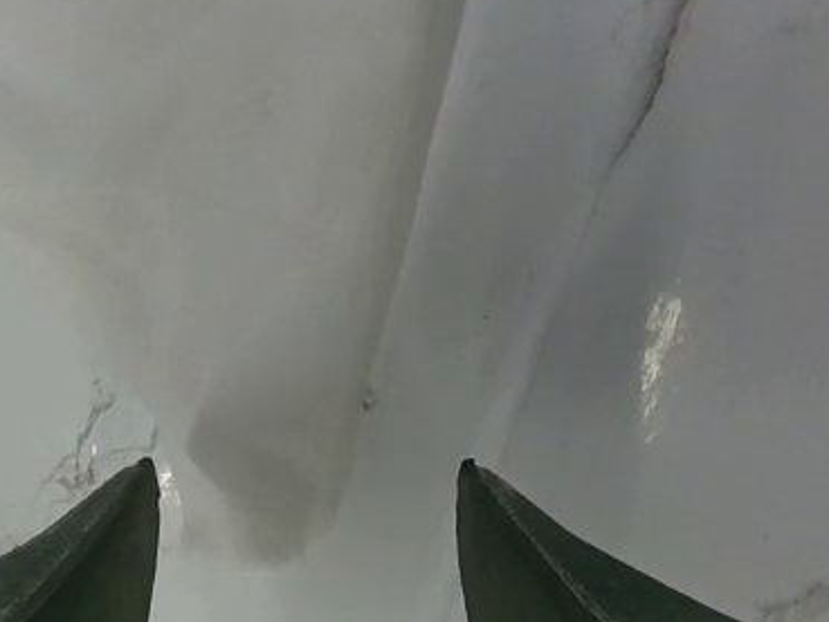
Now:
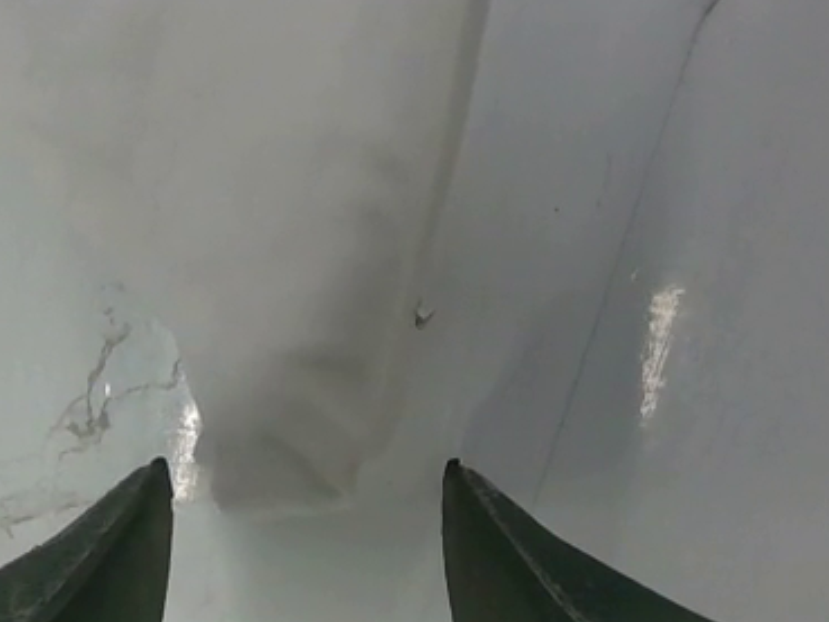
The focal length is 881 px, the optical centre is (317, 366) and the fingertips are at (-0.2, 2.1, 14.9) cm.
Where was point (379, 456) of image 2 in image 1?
[330, 522]
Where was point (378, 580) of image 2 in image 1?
out of view
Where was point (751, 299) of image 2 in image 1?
[652, 400]
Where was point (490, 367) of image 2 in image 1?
[426, 448]
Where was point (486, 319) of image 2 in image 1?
[423, 408]
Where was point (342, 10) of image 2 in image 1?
[304, 141]
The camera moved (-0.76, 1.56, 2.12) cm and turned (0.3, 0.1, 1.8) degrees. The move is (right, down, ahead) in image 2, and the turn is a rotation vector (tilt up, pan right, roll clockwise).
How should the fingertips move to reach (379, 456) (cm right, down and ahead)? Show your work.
Same point in image 1: (330, 522)
Lens distortion: small
With the camera's turn undone = (330, 522) rotated by (-0.3, -0.1, -1.8) degrees = (333, 526)
Disparity in y = 526 − 456 = 70 px
Pixels from centre = 526 − 366 = 160 px
Depth = (focal length × move down − pixels from centre × move ahead) ÷ disparity = (881 × 1.56 − 160 × 2.12) ÷ 70 = (1374.36 − 339.2) ÷ 70 = 1035.16 ÷ 70 = 14.8 cm
Right of the camera = (x − centre x) × depth ÷ focal length = (379 − 317) × 14.8 ÷ 881 = 1.0 cm
Down from the camera = (y − centre y) × depth ÷ focal length = (456 − 366) × 14.8 ÷ 881 = 1.5 cm
Offset = (right, down, depth) − fingertips = (1.0, 1.5, 14.8) − (-0.2, 2.1, 14.9) = (1.2, -0.6, -0.1) cm
Is that point where the fingertips would close? yes
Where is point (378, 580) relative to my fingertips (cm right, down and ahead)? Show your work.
Same point in image 1: out of view, so can't triangulate
Estimated depth ≈ 16.0 cm
Right of the camera = (x − centre x) × depth ÷ focal length = (378 − 317) × 16.0 ÷ 881 = 1.1 cm
Down from the camera = (y − centre y) × depth ÷ focal length = (580 − 366) × 16.0 ÷ 881 = 3.9 cm
Offset = (right, down, depth) − fingertips = (1.1, 3.9, 16.0) − (-0.2, 2.1, 14.9) = (1.3, 1.8, 1.1) cm
Is that point where the fingertips would close? no
